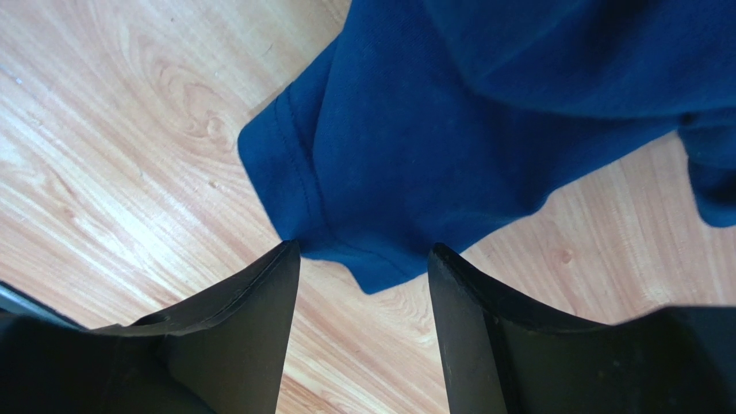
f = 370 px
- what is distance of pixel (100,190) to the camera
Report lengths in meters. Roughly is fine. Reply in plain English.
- The distance between the lens and pixel (100,190) is 0.17 meters.
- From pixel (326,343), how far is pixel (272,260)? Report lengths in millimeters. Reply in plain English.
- The Euclidean distance from pixel (326,343) to pixel (272,260) measures 134 millimeters.
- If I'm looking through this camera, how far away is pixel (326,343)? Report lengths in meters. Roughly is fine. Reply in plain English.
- Pixel (326,343) is at a depth of 0.23 meters.
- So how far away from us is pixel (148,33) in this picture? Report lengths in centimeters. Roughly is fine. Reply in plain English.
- Pixel (148,33) is at a depth of 13 centimeters.
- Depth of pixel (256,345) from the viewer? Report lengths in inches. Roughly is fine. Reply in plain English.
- In camera coordinates, pixel (256,345) has a depth of 4 inches.
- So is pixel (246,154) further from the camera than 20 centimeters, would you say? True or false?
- false
